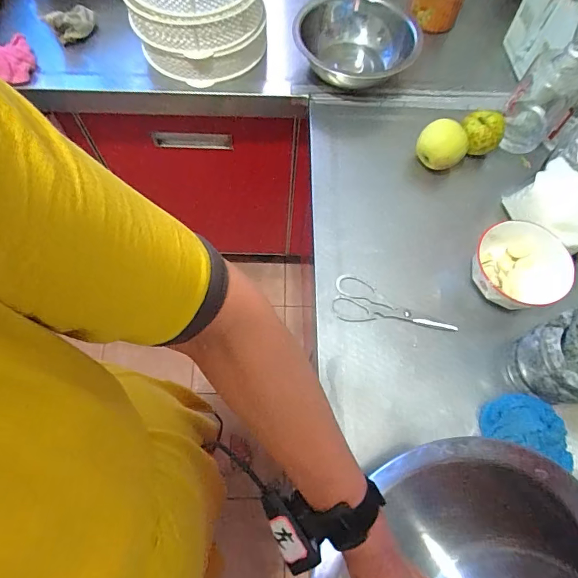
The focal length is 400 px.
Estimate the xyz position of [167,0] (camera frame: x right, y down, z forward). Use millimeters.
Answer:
(-181, -431, 592)

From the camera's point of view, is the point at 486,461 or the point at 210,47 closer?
the point at 486,461

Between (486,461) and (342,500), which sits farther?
(486,461)

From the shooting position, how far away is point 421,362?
21.26 inches

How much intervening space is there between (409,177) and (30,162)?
60.5cm

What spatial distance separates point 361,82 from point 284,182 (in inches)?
11.29

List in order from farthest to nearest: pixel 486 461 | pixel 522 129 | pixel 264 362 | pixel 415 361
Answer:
pixel 522 129 > pixel 415 361 > pixel 486 461 > pixel 264 362

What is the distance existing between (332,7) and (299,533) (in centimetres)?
80.3

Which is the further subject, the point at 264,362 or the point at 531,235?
the point at 531,235

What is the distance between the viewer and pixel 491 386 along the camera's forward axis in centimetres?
53.6

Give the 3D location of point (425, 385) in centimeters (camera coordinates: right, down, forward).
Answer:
(18.2, 12.9, 52.9)

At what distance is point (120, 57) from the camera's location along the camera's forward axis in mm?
732

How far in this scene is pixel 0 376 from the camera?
0.563 feet

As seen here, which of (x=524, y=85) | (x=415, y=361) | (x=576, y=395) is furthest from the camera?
(x=524, y=85)

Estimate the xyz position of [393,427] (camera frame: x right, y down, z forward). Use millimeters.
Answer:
(133, 176, 503)

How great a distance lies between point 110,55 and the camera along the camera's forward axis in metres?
0.73

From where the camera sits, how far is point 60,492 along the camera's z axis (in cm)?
18.7

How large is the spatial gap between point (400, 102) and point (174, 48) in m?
0.39

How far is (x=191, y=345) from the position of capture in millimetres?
291

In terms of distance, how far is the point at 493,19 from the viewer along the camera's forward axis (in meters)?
0.80

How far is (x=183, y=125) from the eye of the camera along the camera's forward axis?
2.566 feet

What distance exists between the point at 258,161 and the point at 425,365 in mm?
566

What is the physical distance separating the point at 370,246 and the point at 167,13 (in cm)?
47.6
